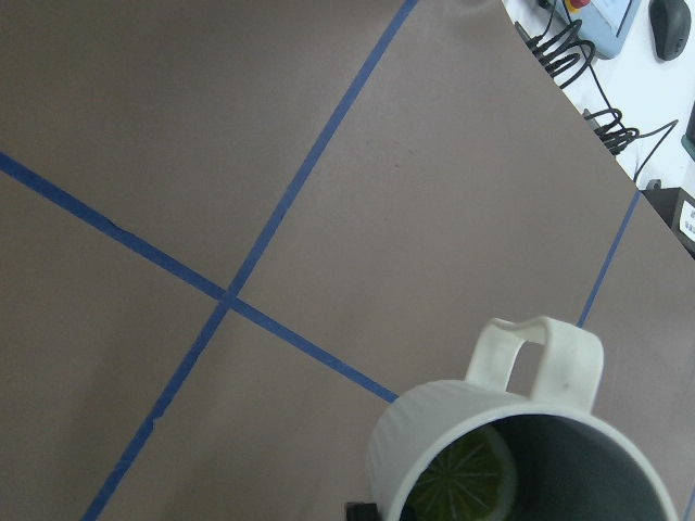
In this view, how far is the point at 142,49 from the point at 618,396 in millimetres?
674

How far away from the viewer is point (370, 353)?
466 mm

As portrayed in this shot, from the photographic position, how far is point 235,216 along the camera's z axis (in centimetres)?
39.7

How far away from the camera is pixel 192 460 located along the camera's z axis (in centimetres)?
38.8

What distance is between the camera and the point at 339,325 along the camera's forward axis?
44.8 cm

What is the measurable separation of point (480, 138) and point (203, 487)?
1.362ft

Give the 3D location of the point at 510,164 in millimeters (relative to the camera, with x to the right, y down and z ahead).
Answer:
(176, -107, 547)

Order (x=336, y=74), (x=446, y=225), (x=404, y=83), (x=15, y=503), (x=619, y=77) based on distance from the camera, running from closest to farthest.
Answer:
(x=15, y=503), (x=336, y=74), (x=404, y=83), (x=446, y=225), (x=619, y=77)

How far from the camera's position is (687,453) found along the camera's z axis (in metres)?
0.762

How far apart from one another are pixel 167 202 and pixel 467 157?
29.9cm

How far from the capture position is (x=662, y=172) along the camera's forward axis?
2.886 ft

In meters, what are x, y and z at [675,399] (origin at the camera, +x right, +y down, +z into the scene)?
(0.481, 0.200, 0.738)

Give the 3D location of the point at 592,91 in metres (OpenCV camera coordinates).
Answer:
(0.370, -0.260, 0.763)

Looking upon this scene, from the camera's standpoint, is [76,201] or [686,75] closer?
[76,201]

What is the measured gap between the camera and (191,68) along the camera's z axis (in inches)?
14.81

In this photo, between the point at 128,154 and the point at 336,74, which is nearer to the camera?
the point at 128,154

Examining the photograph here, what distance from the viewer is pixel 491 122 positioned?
53.0 centimetres

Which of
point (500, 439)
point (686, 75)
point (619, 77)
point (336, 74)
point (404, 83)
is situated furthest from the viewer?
point (686, 75)

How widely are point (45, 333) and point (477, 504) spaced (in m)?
0.288

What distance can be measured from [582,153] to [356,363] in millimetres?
384

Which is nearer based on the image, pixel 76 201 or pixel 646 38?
pixel 76 201

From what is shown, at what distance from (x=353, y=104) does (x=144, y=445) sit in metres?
0.323

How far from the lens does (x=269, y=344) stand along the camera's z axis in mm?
416
